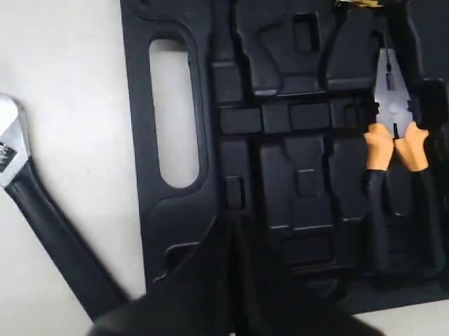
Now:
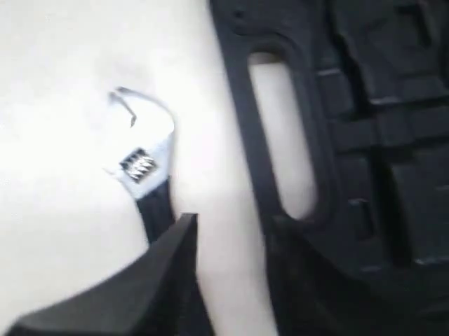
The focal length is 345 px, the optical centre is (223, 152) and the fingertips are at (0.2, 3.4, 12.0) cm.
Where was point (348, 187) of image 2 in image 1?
[226, 166]
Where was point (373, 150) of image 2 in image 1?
[251, 135]
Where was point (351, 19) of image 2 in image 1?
[247, 19]
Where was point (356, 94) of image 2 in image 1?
[244, 86]
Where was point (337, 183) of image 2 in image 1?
[216, 160]
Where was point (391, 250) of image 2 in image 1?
[253, 219]
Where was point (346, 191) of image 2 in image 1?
[224, 169]
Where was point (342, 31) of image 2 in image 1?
[238, 28]
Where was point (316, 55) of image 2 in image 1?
[213, 48]
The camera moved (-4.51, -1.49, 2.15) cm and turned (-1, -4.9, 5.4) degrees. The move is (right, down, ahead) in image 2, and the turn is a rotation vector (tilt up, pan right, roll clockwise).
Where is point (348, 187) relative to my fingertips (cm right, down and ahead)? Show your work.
Match in image 1: (226, 166)
Lens distortion: small
Corrected for the turn = (226, 166) rotated by (1, 4.9, -5.4) degrees = (257, 158)
Disparity in x = 257 - 348 = -91 px
Pixels from centre = 257 - 223 = 34 px
Depth = (focal length × move right - pixels from centre × move ahead) / disparity = (345 × (-4.51) - 34 × 2.15) / (-91) = (-1555.95 - 73.1) / (-91) = -1629.05 / (-91) = 17.9 cm
Right of the camera = (x - centre x) × depth / focal length = (348 - 223) × 17.9 / 345 = 6.5 cm
Down from the camera = (y - centre y) × depth / focal length = (187 - 152) × 17.9 / 345 = 1.8 cm
From the fingertips = (right, down, depth) - fingertips = (6.5, 1.8, 17.9) - (0.2, 3.4, 12.0) = (6.3, -1.6, 5.9) cm
If I closed now, would that point be between the fingertips? no
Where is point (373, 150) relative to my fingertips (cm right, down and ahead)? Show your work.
Match in image 1: (251, 135)
Lens distortion: small
Corrected for the turn = (251, 135) rotated by (1, 4.9, -5.4) degrees = (279, 125)
Disparity in x = 279 - 373 = -94 px
Pixels from centre = 279 - 223 = 56 px
Depth = (focal length × move right - pixels from centre × move ahead) / disparity = (345 × (-4.51) - 56 × 2.15) / (-94) = (-1555.95 - 120.4) / (-94) = -1676.35 / (-94) = 17.8 cm
Right of the camera = (x - centre x) × depth / focal length = (373 - 223) × 17.8 / 345 = 7.7 cm
Down from the camera = (y - centre y) × depth / focal length = (150 - 152) × 17.8 / 345 = -0.1 cm
From the fingertips = (right, down, depth) - fingertips = (7.7, -0.1, 17.8) - (0.2, 3.4, 12.0) = (7.5, -3.5, 5.8) cm
If I closed now, would that point be between the fingertips? no
